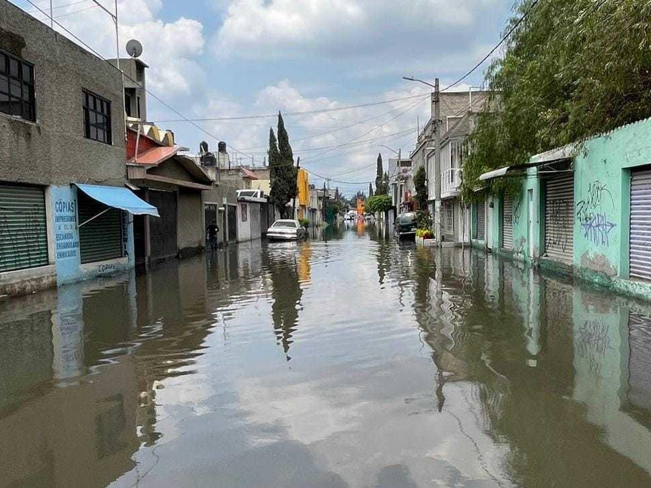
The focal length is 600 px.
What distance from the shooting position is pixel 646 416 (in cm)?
478

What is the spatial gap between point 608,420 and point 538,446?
0.84m

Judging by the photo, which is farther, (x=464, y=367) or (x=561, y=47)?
(x=561, y=47)

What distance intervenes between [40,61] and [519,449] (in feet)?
46.2

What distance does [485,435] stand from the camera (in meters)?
4.54

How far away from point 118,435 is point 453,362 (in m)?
3.61

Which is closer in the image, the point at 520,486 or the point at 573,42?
the point at 520,486

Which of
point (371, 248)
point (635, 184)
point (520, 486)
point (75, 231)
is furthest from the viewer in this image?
point (371, 248)

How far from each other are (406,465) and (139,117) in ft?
81.1

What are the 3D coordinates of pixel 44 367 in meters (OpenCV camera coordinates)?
(-3.28, 1.44, 7.07)

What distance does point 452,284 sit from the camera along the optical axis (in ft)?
45.5

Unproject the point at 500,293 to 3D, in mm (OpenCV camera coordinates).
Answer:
(3618, 1016, 12205)

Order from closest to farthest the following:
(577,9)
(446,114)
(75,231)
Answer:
1. (577,9)
2. (75,231)
3. (446,114)

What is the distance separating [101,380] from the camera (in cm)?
641

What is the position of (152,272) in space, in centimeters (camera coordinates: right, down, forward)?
(-548, 90, 1907)

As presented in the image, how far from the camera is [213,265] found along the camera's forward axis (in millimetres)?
21527

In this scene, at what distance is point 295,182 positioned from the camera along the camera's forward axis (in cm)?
5539

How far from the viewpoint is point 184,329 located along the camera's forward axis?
921 cm

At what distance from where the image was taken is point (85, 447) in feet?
15.1

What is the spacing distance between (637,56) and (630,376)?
22.3 feet

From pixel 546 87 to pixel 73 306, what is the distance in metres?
13.0

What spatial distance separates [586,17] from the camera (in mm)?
11355

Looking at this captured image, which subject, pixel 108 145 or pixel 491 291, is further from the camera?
pixel 108 145
